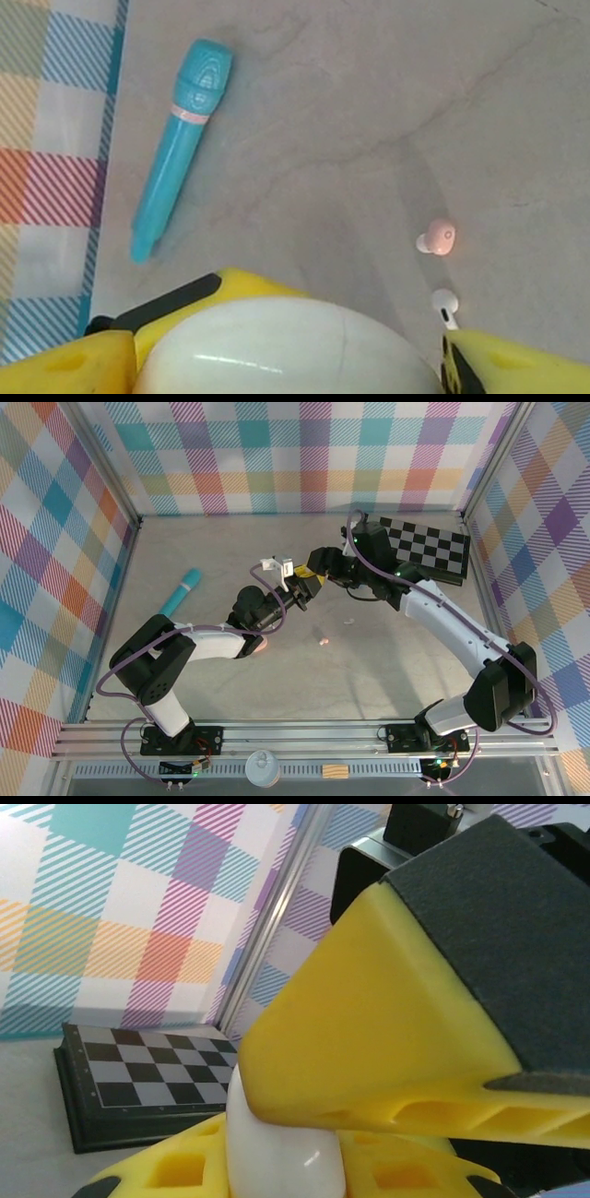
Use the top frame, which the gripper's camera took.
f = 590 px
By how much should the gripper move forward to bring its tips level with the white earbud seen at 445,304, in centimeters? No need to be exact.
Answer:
approx. 20 cm
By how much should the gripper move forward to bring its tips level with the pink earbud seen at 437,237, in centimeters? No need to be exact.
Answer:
approx. 22 cm
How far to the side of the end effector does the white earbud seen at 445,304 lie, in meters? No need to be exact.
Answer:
right by 0.09 m
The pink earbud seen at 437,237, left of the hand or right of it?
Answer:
right
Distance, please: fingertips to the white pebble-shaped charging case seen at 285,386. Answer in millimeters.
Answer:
approx. 11 mm
